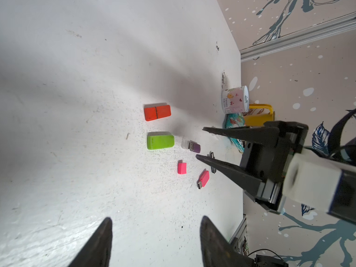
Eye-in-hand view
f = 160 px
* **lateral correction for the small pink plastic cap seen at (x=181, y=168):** Right.
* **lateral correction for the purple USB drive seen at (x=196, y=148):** Right.
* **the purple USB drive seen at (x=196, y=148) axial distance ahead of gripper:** 21.3cm.
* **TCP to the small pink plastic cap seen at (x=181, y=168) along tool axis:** 15.6cm.
